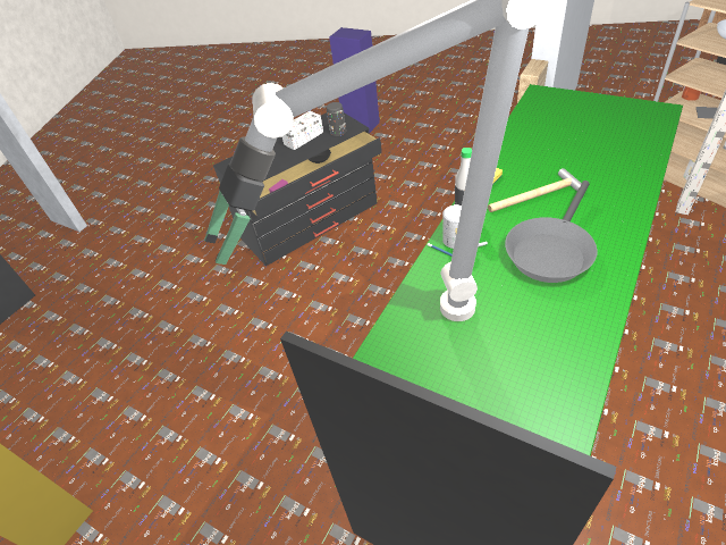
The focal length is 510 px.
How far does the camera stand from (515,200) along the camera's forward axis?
5.215 feet

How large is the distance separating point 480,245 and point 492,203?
183 mm

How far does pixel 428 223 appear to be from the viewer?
2.844m

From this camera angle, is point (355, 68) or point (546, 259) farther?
point (546, 259)

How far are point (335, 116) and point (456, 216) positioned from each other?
1328 millimetres

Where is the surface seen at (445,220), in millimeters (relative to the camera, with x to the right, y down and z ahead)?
(232, -146, 1444)

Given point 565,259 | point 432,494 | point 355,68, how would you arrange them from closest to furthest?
point 355,68
point 432,494
point 565,259

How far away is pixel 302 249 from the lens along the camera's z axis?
280.8 cm

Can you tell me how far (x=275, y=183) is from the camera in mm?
2568

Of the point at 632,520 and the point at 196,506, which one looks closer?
the point at 632,520

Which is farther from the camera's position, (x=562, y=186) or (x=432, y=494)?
(x=562, y=186)

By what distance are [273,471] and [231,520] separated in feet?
0.715

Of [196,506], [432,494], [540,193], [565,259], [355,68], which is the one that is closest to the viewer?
[355,68]

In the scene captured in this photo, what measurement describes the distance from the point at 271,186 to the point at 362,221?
0.596 metres

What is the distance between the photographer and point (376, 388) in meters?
0.904

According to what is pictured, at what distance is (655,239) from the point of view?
101.41 inches

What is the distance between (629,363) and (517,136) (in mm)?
1051

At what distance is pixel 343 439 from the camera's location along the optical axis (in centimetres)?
117.2

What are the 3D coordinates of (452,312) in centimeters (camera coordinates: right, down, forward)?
(22.6, 10.2, 129.8)

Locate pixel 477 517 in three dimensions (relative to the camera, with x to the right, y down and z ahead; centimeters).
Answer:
(24.3, 52.0, 108.8)

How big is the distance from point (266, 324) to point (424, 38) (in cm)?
184.3

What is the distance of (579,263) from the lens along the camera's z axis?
4.603 ft

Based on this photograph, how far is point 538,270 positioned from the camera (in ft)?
4.599
